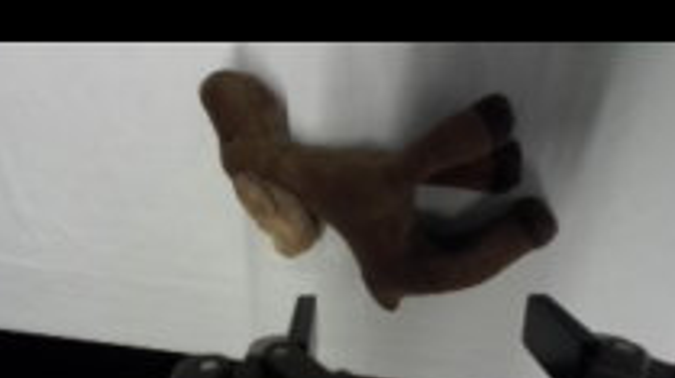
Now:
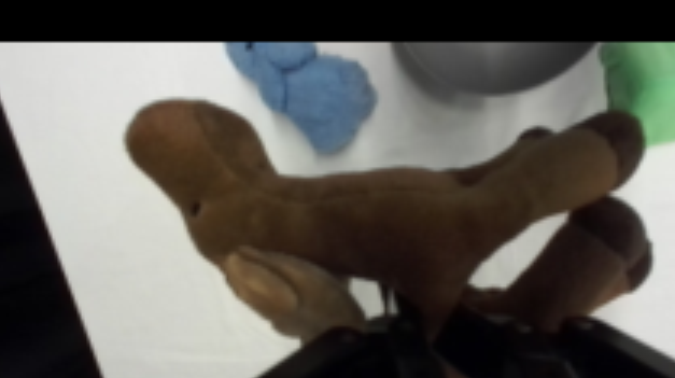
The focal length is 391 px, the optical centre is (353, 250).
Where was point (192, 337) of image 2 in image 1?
out of view
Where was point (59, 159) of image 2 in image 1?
out of view
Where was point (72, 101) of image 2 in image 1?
out of view
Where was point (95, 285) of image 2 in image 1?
out of view
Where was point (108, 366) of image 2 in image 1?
out of view
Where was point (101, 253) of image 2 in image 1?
out of view
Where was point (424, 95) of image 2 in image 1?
out of view
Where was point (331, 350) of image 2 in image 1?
on the gripper
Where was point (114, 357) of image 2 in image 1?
out of view
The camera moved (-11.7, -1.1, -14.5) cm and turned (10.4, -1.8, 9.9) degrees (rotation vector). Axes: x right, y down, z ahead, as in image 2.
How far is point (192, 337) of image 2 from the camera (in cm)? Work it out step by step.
Match in image 1: out of view, so can't triangulate
Depth by eye ~ 50.1 cm
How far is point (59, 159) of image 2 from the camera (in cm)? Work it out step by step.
Match in image 1: out of view, so can't triangulate
Depth by eye ~ 45.2 cm
